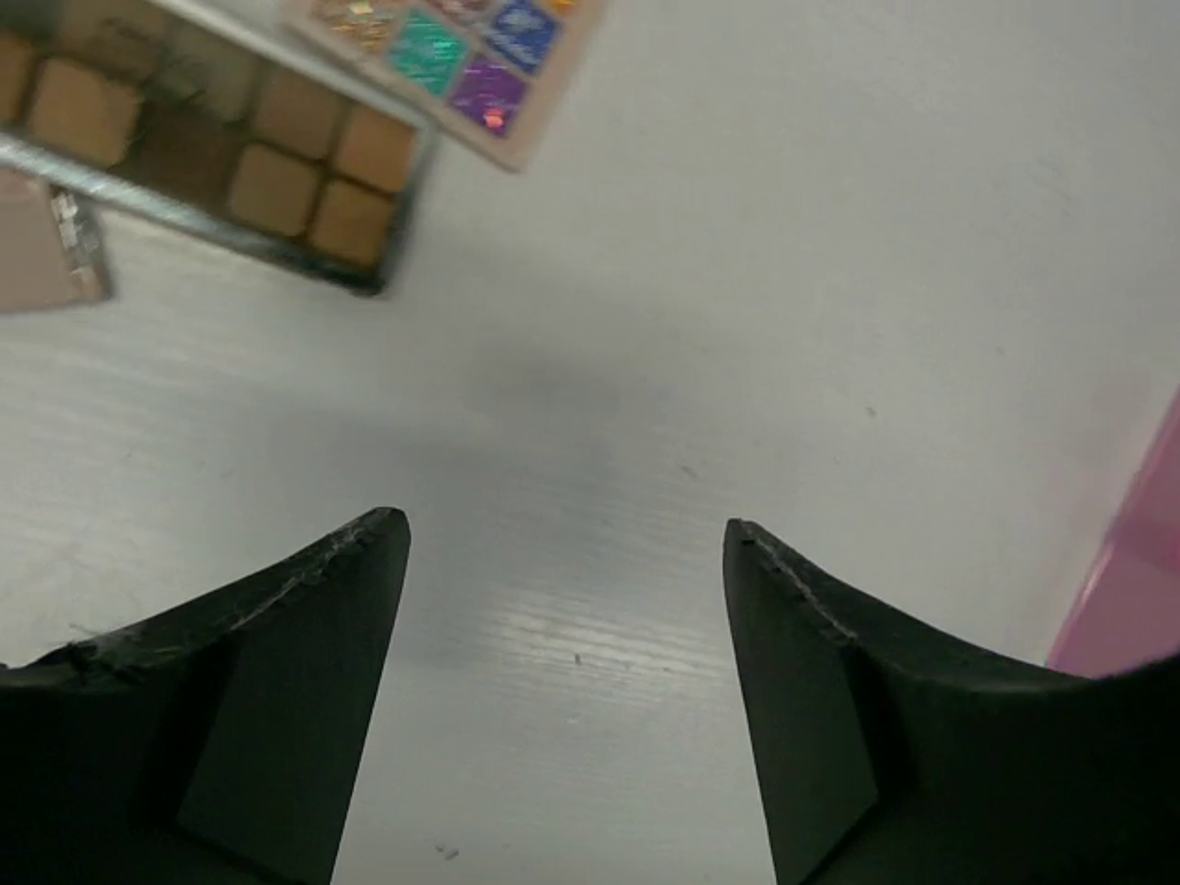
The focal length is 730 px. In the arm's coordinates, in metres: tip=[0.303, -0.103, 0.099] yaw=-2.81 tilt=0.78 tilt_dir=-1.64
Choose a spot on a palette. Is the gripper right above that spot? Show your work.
Palette: pixel (485, 65)
Spot straight below the gripper: (476, 456)
Gap right in the picture ≈ 0.004 m
Gap up in the picture ≈ 0.112 m
Picture right, in the arm's axes = (cos(yaw), sin(yaw)) = (cos(-2.81), sin(-2.81)) = (-0.946, -0.326)
Picture up, in the arm's axes = (-sin(yaw), cos(yaw)) = (0.326, -0.946)
Move = gap right * picture right + gap up * picture up = 0.004 * (-0.946, -0.326) + 0.112 * (0.326, -0.946) = (0.033, -0.107) m
Target = tip + move = (0.303, -0.103) + (0.033, -0.107) = (0.336, -0.210) m
Distance to move = sqrt(0.033^2 + (-0.107)^2) = 0.112 m
Lined up (within 0.02 m)? 0.112 >= 0.02, so no
